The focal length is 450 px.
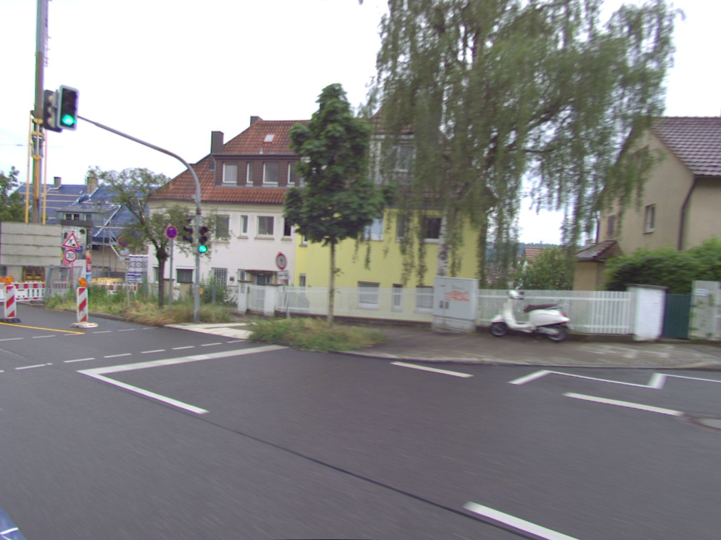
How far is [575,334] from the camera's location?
10.7m

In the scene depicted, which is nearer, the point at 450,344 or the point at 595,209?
the point at 450,344

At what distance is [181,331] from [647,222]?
18.1 meters

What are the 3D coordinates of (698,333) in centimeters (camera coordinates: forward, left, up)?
(1103, -780, -144)

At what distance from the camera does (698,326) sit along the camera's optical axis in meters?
11.0

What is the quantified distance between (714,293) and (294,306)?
11.9 metres

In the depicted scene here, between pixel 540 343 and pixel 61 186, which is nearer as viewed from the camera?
pixel 540 343

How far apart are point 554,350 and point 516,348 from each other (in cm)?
80

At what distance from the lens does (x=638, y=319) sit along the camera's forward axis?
10735 mm

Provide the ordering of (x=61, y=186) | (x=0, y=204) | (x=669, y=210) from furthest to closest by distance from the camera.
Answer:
(x=61, y=186) → (x=0, y=204) → (x=669, y=210)

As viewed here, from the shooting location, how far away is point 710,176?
1492 centimetres

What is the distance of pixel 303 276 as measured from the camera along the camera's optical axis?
80.0ft

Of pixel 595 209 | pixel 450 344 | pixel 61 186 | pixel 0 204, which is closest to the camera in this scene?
pixel 450 344

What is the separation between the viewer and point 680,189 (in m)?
16.3

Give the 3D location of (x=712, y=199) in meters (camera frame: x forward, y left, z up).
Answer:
(15.31, -11.27, 2.22)

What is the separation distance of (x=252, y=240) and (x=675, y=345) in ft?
64.0

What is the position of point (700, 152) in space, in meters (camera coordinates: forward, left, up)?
(16.34, -11.63, 3.93)

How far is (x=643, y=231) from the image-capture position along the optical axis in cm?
1902

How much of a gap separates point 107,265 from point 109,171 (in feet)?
92.0

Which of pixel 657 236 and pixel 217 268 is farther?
pixel 217 268

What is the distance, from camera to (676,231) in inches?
643

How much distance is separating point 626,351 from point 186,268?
21.7 m

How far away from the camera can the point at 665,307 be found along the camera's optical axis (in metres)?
10.7
